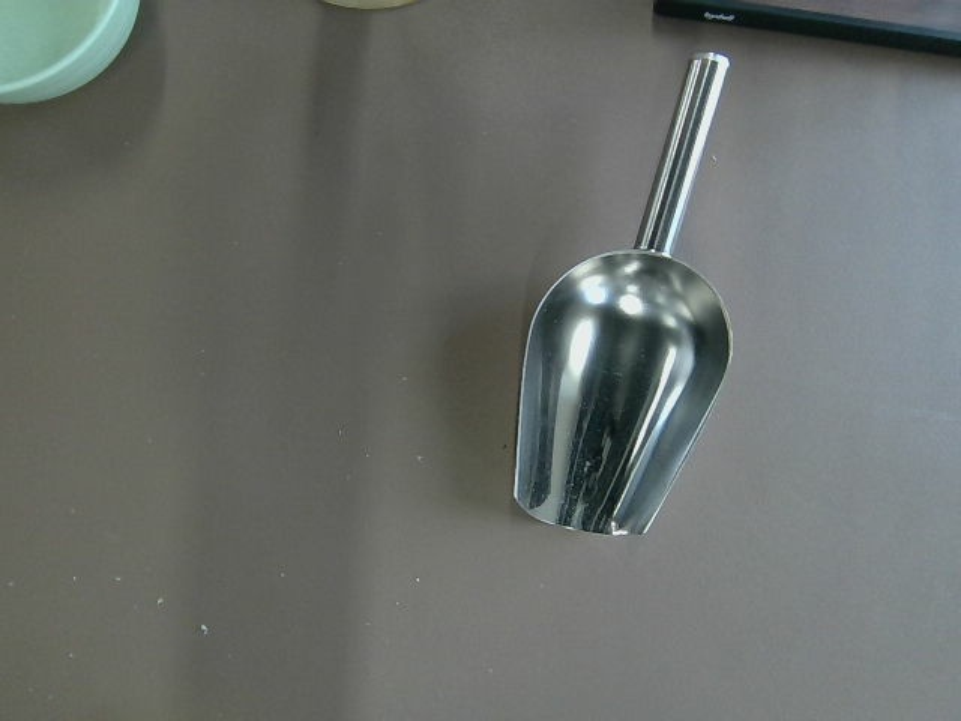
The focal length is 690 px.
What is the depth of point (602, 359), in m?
0.348
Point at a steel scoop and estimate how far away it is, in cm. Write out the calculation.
Location: (628, 338)
Edges: (576, 265), (727, 326)
Apparent size = sqrt((727 - 576)**2 + (326 - 265)**2) = 163 px
Physical size ~ 7.7 cm
Distance = focal length * physical size / apparent size = 690 * 7.7 / 163 = 32.6 cm
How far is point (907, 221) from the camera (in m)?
0.376
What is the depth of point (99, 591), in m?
0.360
